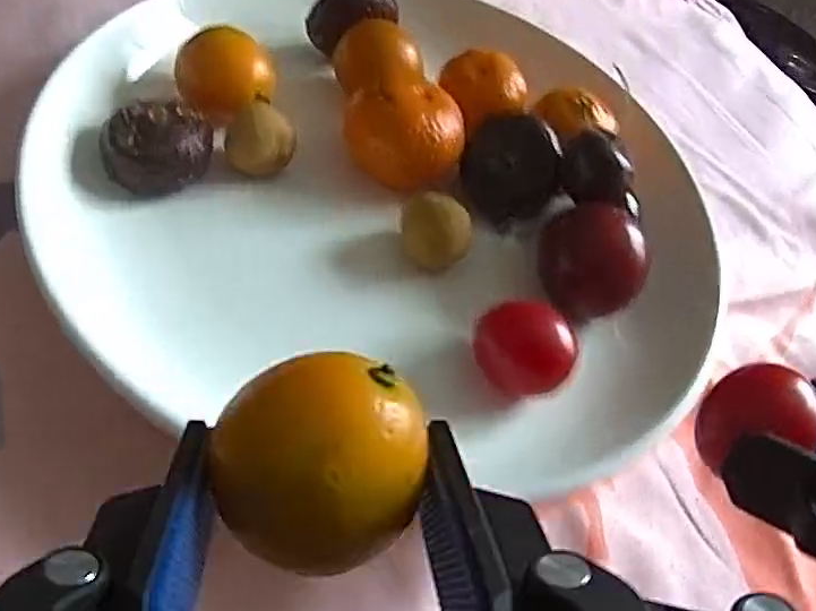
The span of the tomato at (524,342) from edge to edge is 3.0 centimetres.
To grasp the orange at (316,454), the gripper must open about 3.4 centimetres.
